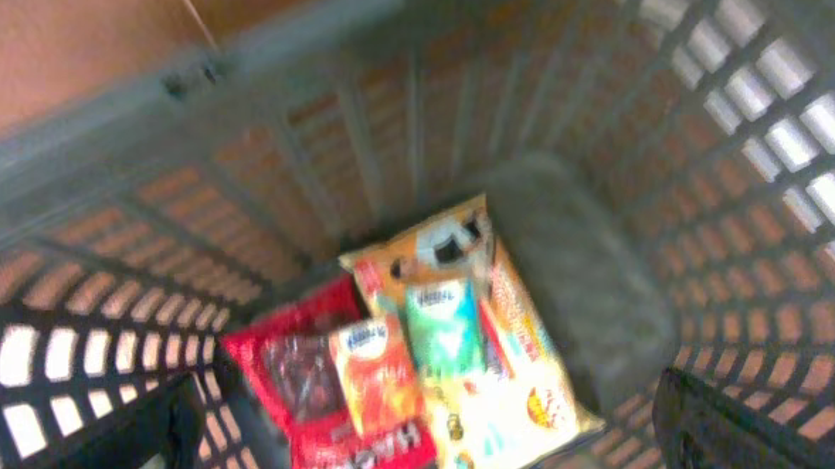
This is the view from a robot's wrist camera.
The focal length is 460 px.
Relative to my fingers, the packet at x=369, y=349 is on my left.
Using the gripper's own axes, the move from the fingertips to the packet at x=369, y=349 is 4.8 cm to the left, 15.8 cm down and 20.3 cm forward.
